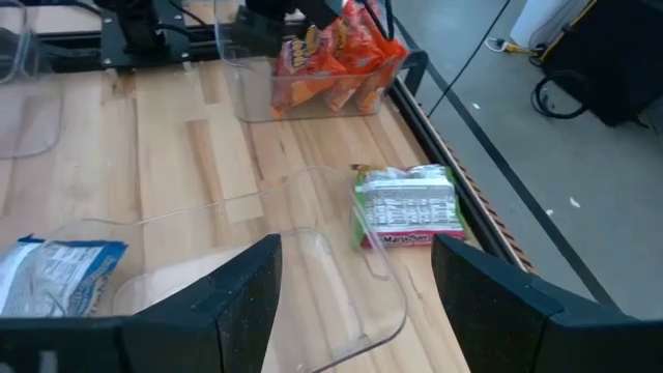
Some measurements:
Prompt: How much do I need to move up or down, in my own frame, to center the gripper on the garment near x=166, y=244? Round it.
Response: No garment in this image.

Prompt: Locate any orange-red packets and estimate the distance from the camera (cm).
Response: x=327, y=56, 47 cm

